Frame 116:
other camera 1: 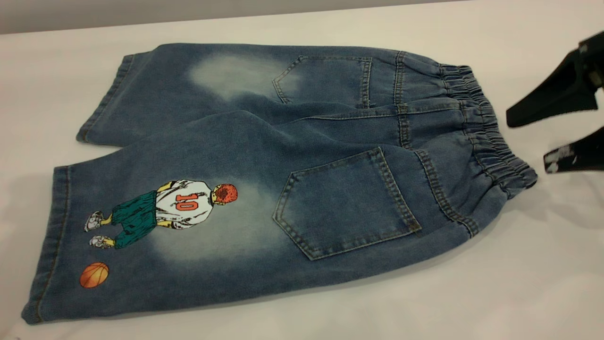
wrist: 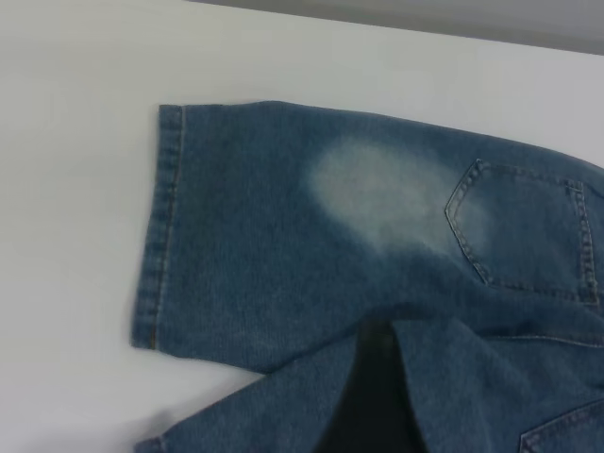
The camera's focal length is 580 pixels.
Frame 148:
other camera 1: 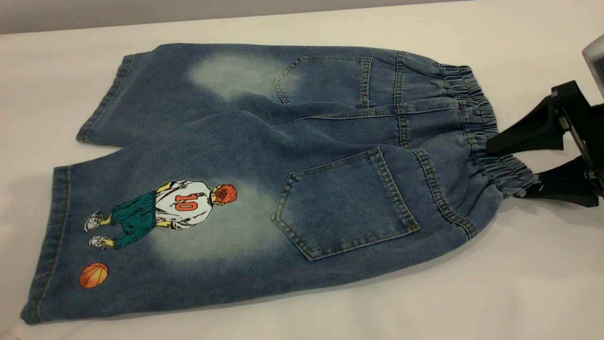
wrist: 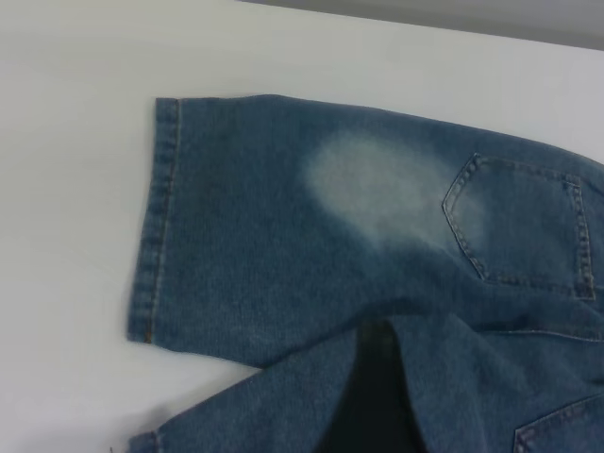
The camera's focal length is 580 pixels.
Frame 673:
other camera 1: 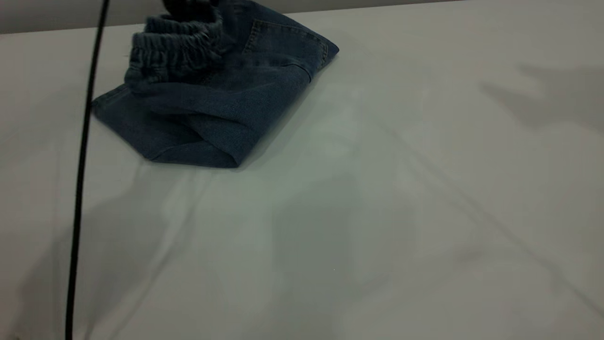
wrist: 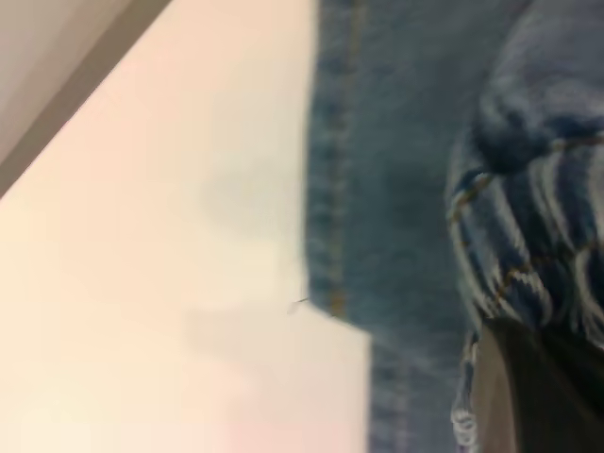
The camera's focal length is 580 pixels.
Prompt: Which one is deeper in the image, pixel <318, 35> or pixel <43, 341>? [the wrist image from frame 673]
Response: Pixel <43, 341> is further away.

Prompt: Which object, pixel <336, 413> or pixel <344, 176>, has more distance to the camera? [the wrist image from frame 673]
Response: Pixel <336, 413>.

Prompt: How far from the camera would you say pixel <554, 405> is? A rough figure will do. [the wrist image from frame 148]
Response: Around 42 centimetres.

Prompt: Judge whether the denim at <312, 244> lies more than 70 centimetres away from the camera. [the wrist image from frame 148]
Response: Nope.

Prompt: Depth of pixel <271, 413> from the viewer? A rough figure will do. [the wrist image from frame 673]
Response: Estimated at 30 centimetres.

